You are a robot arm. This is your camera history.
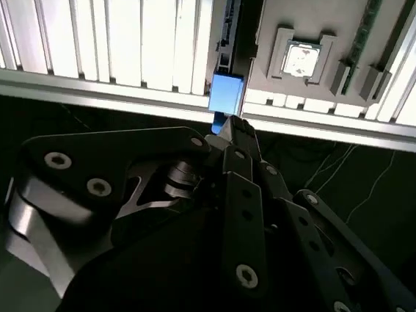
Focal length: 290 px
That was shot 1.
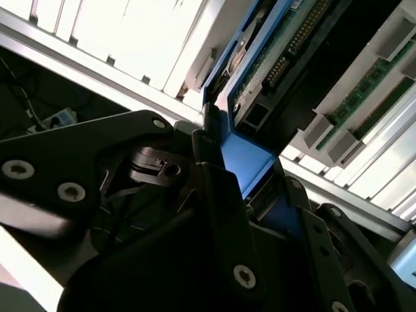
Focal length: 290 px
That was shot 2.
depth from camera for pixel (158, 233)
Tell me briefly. 2.9 inches or so.
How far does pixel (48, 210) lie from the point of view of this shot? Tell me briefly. Looks like 2.5 inches.
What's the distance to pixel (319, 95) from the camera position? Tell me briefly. Close to 4.3 inches.
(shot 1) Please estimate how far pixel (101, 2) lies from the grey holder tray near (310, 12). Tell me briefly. It comes to 8.9 inches.
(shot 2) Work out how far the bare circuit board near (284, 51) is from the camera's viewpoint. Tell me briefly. I'd say 4.6 inches.
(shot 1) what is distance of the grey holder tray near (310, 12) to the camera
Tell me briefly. The depth is 11.7 inches.
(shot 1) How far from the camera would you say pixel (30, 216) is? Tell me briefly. The camera is 3.0 inches from pixel (30, 216).
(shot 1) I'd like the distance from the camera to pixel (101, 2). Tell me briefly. Approximately 12.6 inches.
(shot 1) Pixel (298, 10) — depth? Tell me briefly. 11.8 inches from the camera.
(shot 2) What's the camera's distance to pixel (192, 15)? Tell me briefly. Estimated at 10.9 inches.
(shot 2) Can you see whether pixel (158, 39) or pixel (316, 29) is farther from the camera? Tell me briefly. Farther: pixel (158, 39)
